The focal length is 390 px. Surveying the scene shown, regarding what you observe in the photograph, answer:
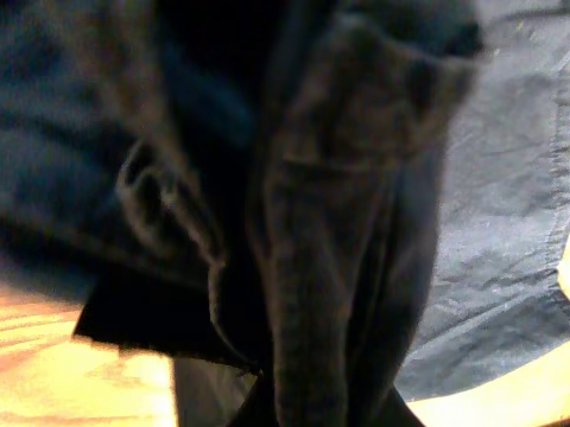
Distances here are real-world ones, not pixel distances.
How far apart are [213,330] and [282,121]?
0.411 feet

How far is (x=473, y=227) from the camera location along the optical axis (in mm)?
264

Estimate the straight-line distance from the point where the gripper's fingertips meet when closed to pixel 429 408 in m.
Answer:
0.275

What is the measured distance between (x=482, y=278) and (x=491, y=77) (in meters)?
0.146

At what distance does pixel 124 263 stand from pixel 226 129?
0.321 ft

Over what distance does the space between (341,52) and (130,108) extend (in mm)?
116

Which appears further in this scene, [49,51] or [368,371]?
[49,51]

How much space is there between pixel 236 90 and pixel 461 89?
13.6 cm

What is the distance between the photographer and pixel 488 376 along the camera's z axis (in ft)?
0.993

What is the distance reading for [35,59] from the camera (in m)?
0.203

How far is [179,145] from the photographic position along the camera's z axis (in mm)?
212

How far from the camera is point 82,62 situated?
204 millimetres

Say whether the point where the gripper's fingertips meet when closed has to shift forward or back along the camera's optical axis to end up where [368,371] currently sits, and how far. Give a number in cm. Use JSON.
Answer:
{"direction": "back", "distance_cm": 2.4}

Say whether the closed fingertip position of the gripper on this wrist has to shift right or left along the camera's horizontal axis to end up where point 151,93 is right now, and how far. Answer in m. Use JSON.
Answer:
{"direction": "left", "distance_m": 0.077}

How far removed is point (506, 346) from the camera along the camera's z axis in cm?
29.7

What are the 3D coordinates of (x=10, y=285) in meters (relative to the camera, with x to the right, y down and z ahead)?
(-0.156, 0.041, 0.235)

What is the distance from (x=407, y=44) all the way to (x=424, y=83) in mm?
24

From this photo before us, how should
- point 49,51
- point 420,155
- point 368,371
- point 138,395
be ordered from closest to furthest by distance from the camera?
point 368,371
point 49,51
point 420,155
point 138,395

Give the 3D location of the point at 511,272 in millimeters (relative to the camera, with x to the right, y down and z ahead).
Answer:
(174, 45, 279)

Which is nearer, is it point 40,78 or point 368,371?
point 368,371

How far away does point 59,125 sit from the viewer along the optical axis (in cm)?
21.4

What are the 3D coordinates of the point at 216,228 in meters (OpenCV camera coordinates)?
(-0.036, 0.008, 0.215)

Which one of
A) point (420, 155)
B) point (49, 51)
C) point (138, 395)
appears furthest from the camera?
point (138, 395)

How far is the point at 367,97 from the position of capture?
0.701 ft

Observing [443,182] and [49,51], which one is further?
[443,182]

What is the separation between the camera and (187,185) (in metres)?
0.213

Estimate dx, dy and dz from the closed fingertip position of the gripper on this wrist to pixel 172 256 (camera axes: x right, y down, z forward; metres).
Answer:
(-0.073, -0.009, 0.135)
